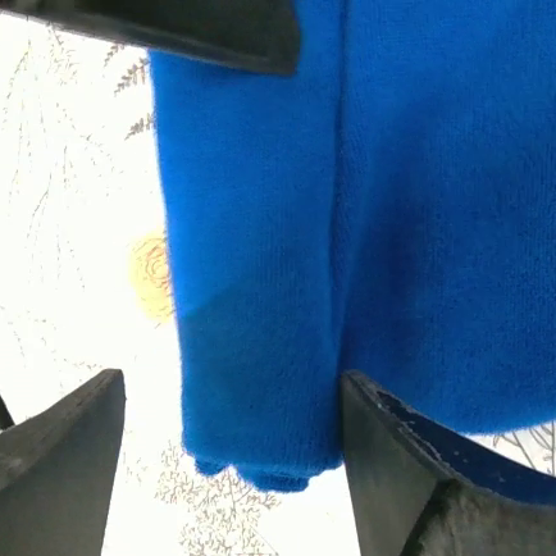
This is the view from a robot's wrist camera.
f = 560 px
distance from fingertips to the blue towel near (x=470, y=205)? Roughly 83 millimetres
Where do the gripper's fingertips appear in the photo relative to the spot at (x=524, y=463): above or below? Above
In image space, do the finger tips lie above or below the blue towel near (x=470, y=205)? Below
